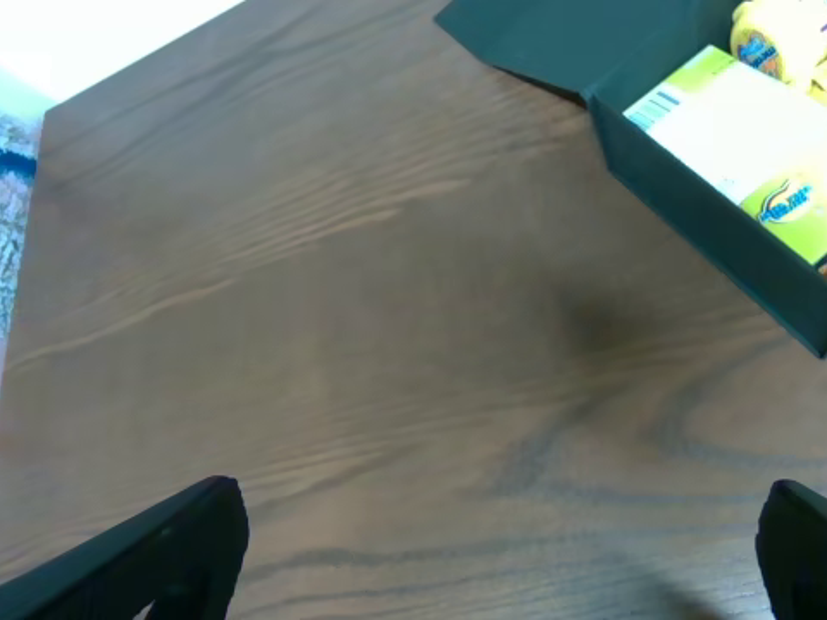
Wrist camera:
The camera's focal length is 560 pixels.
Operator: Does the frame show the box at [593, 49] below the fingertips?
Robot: no
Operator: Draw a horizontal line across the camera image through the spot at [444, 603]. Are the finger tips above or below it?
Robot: above
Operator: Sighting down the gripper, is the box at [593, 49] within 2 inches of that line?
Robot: no
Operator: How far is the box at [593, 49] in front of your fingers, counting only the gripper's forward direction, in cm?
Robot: 39.9 centimeters
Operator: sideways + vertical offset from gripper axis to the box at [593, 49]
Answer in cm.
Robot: right by 7.2 centimeters and up by 6.4 centimeters
